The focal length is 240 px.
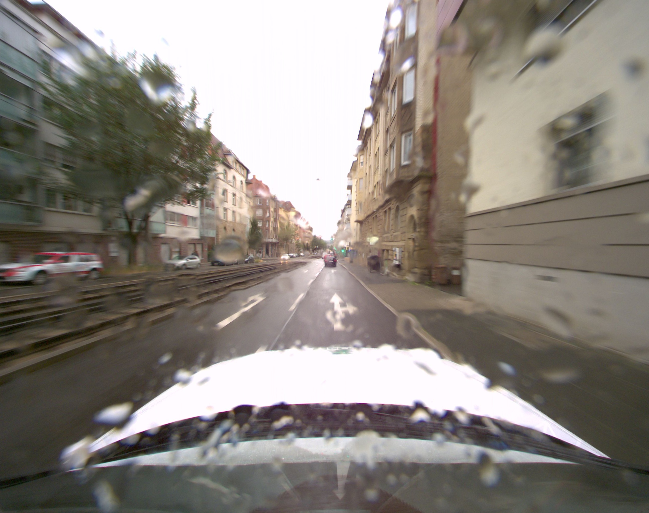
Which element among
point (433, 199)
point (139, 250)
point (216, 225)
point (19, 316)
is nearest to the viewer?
point (19, 316)

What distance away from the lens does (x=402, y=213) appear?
580 inches

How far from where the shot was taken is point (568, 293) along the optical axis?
4244mm

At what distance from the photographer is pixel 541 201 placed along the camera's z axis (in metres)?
4.79

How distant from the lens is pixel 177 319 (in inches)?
228

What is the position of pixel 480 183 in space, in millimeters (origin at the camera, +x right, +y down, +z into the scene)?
(4263, -1983, 6854)

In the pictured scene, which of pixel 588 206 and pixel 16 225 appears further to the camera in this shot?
pixel 16 225

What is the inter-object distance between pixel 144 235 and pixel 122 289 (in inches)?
489

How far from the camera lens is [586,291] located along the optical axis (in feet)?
12.9

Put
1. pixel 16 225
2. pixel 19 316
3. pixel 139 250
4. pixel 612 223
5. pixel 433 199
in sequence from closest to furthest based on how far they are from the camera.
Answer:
pixel 612 223, pixel 19 316, pixel 433 199, pixel 16 225, pixel 139 250

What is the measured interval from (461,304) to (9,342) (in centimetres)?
968

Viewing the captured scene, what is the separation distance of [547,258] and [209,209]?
126ft

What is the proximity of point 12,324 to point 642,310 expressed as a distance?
34.5 ft

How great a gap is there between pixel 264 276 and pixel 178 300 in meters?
9.62

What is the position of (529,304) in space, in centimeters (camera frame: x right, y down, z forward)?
(420, 102, 508)

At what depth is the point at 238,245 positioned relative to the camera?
48.7m

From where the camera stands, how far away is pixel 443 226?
39.3ft

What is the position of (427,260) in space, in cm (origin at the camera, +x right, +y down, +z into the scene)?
(483, 25, 1197)

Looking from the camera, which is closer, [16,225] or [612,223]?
[612,223]

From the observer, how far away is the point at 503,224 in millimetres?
5833

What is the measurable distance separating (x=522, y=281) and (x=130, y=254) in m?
23.1

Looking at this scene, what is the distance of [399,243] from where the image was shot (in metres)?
15.3
